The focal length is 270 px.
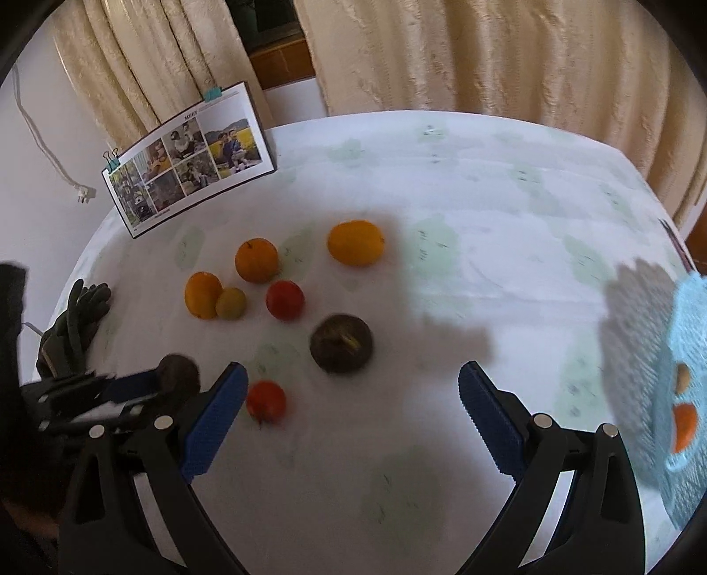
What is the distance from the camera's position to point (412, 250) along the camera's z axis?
216 mm

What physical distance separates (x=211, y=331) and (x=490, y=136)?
1.340 feet

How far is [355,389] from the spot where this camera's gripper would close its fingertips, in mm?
44

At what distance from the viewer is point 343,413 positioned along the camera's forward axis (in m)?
0.16

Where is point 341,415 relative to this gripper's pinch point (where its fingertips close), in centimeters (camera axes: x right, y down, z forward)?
(-0.7, 4.2, 2.8)

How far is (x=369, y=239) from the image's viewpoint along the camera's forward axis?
0.20 metres

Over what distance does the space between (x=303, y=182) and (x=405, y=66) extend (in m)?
0.34

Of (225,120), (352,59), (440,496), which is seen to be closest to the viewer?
(440,496)

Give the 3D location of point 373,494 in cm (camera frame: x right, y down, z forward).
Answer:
(1.3, 11.9, 12.5)

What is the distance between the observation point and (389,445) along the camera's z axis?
0.14 meters

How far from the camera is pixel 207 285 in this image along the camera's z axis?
8.17 inches

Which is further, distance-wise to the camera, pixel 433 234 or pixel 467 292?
pixel 433 234

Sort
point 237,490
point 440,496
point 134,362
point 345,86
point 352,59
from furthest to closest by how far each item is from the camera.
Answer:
1. point 345,86
2. point 352,59
3. point 134,362
4. point 237,490
5. point 440,496

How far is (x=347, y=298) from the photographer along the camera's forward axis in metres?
0.20

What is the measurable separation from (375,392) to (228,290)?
0.463 ft

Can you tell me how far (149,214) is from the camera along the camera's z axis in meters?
0.34

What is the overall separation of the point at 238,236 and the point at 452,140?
293mm

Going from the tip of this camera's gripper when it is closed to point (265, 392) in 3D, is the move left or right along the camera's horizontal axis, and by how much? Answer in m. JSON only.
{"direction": "left", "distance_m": 0.055}

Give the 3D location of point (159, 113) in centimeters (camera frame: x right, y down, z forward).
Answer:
(-55.5, -51.3, 51.1)

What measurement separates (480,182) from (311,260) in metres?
0.19

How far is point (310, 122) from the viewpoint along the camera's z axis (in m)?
0.36

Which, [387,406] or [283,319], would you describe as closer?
[387,406]

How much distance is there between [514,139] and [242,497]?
0.48m

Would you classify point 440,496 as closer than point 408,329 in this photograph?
Yes

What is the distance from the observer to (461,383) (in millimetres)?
106

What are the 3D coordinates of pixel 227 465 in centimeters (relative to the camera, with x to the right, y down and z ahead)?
(-8.7, 12.4, 14.7)

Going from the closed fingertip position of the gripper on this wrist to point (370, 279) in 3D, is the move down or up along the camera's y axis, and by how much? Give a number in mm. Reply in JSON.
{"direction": "up", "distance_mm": 45}
